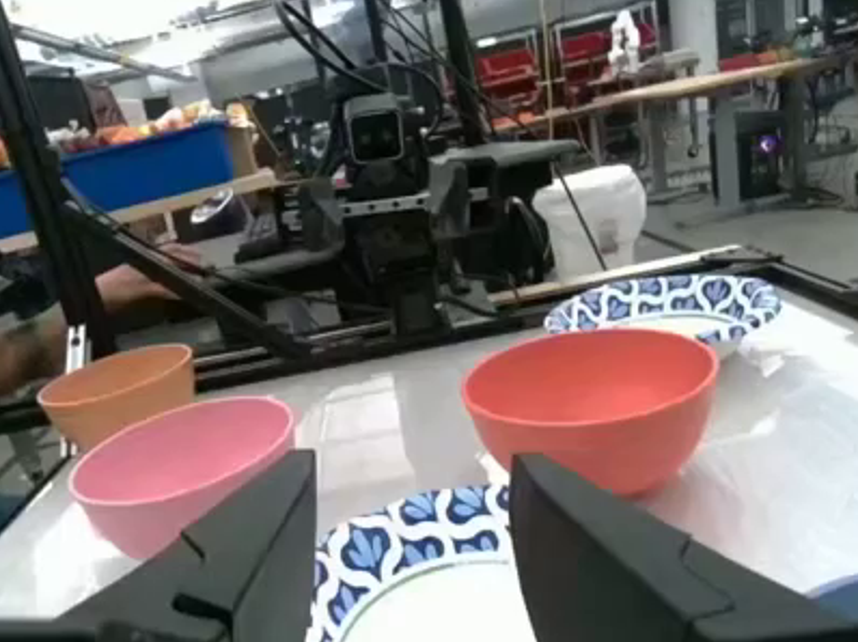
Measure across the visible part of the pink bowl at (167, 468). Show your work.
Actual size ≈ 14.9 cm
Opposite edges: (93, 526), (260, 396)
Size in the image = sqrt((260 - 93)^2 + (526 - 396)^2) = 212 px
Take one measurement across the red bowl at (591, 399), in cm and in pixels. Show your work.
Actual size ≈ 15.1 cm
Opposite edges: (467, 378), (703, 425)
Size in the image = sqrt((703 - 467)^2 + (425 - 378)^2) = 241 px
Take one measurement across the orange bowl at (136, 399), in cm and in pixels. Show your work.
Actual size ≈ 11.9 cm
Opposite edges: (53, 422), (190, 359)
Size in the image = sqrt((190 - 53)^2 + (422 - 359)^2) = 151 px
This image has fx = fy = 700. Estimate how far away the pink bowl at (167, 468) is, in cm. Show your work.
Distance = focal length * actual size / size in the image = 700 * 14.9 / 212 = 49.2 cm
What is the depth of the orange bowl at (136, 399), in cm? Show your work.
Distance = focal length * actual size / size in the image = 700 * 11.9 / 151 = 55.2 cm
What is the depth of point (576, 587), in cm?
7.8
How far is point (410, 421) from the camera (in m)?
0.572
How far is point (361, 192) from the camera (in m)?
0.606
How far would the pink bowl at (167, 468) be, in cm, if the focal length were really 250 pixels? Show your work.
Distance = focal length * actual size / size in the image = 250 * 14.9 / 212 = 17.6 cm
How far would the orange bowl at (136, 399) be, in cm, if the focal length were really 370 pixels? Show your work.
Distance = focal length * actual size / size in the image = 370 * 11.9 / 151 = 29.2 cm
